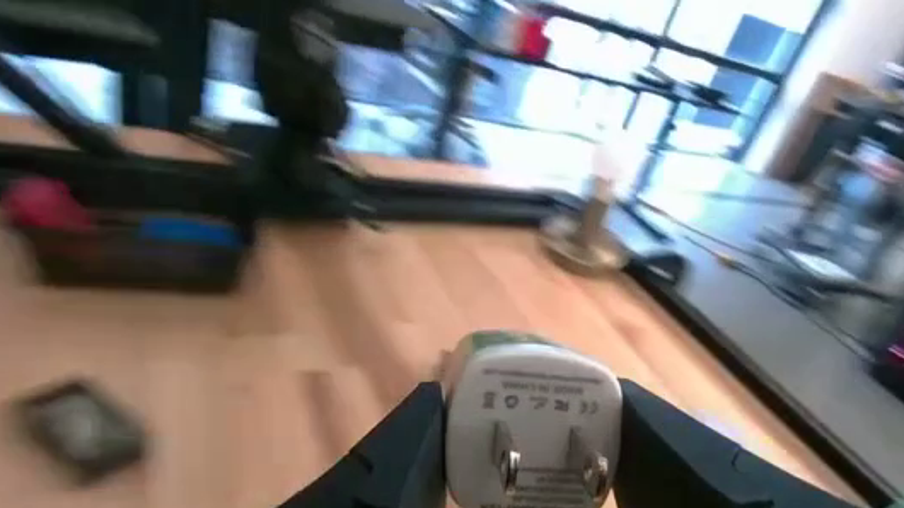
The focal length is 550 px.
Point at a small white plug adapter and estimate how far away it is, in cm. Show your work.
Position in the image: (531, 428)
Edge pixels: (446, 427), (620, 427)
Size in the image = 620 − 446 = 174 px
Actual size ≈ 2.9 cm
Distance = focal length × actual size / size in the image = 550 × 2.9 / 174 = 9.2 cm
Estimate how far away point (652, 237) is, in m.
0.733
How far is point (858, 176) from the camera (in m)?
3.741
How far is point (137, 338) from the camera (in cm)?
36.8
